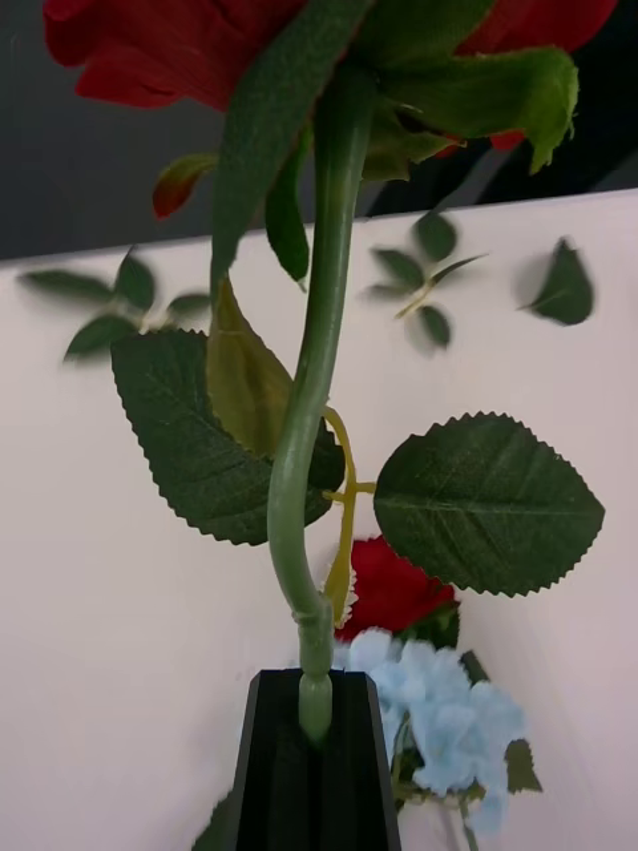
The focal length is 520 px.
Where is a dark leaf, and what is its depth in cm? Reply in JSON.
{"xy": [568, 290], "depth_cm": 50.6}
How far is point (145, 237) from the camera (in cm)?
127.1
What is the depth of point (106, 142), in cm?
132.7
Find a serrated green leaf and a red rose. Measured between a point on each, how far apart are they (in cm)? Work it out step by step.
Serrated green leaf: pixel (492, 503), depth ~ 9.4 cm
Red rose: pixel (386, 589), depth ~ 33.7 cm
Difference across the image ~ 9.3 cm
Depth difference = 33.7 - 9.4 = 24.3 cm
Straight-line distance = sqrt(difference across the image**2 + depth difference**2) = sqrt(9.3**2 + 24.3**2) = 26.0 cm
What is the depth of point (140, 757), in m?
0.325
